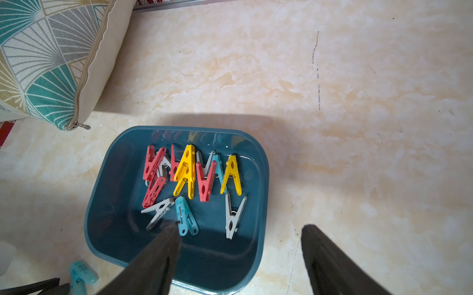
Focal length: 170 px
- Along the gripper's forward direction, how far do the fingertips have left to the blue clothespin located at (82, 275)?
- About 0.085 meters, forward only.
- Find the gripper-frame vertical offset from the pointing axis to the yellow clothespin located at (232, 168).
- Shift 0.050 meters down.
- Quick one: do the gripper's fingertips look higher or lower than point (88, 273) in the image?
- The gripper's fingertips are higher in the image.
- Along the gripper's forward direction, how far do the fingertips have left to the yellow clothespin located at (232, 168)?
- About 0.143 meters, forward only.
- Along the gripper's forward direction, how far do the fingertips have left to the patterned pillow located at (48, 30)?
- About 0.242 meters, forward only.
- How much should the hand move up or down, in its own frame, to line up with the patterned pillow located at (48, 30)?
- It's 0.124 meters up.
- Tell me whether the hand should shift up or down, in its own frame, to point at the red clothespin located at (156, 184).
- Shift down.
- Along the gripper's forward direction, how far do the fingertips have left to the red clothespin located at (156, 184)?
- About 0.148 meters, forward only.
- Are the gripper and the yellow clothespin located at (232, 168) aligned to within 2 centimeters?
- No
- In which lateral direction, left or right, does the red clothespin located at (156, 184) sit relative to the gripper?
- For the red clothespin located at (156, 184), it's left.
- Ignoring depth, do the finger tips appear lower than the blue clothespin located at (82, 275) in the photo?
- No.
